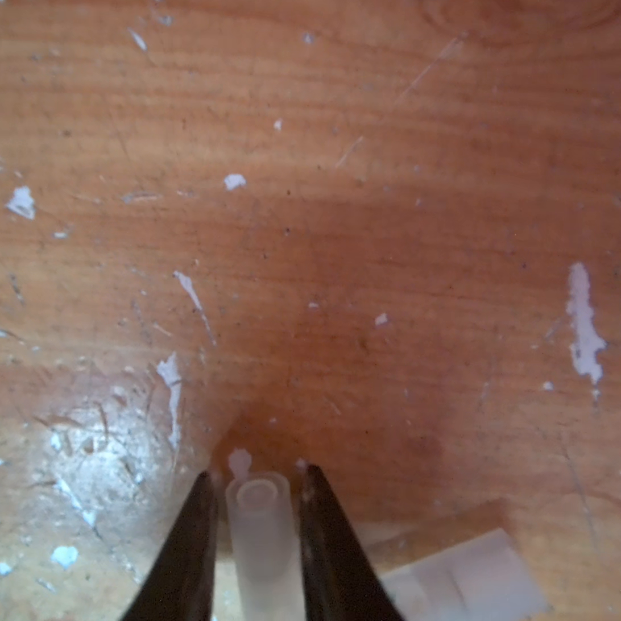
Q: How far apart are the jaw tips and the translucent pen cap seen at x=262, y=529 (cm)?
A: 0.9 cm
